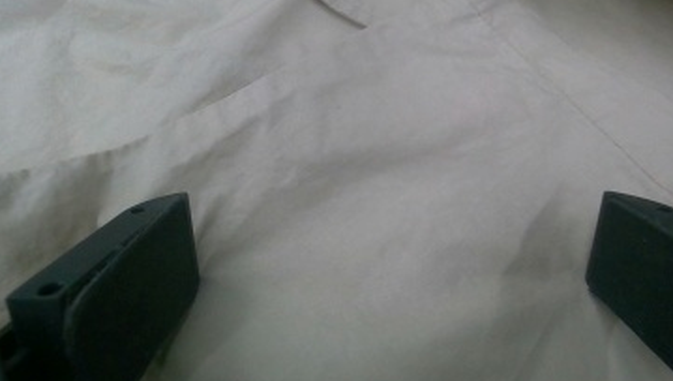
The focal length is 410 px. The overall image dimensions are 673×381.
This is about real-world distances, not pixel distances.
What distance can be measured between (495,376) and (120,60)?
132 mm

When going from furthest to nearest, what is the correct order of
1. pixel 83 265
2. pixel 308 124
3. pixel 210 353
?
pixel 308 124, pixel 210 353, pixel 83 265

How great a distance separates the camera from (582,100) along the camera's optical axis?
11.2cm

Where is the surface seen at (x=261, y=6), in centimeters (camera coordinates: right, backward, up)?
(-2.4, -12.9, 5.9)

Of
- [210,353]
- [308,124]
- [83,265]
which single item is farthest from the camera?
[308,124]

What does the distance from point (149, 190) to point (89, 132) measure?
0.033 m

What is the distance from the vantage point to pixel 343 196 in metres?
0.101

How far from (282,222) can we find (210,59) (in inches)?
2.23

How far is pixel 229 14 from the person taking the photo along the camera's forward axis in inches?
5.18

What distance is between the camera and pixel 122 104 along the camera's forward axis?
116 millimetres

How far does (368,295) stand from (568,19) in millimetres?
111

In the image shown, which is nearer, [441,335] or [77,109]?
[441,335]

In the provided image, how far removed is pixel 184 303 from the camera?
0.273 feet

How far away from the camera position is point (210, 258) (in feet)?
0.312

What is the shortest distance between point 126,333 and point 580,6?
0.155 meters

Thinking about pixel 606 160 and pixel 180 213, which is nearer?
pixel 180 213

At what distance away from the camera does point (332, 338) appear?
0.087 metres

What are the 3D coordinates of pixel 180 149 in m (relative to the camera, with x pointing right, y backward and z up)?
(-0.039, -0.103, 0.010)

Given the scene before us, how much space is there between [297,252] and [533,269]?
55 mm

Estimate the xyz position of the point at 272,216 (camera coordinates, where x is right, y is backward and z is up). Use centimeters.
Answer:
(-1.5, -9.9, -0.6)

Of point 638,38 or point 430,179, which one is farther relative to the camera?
point 638,38

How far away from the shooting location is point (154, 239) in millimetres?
67

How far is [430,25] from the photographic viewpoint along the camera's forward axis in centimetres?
12.4
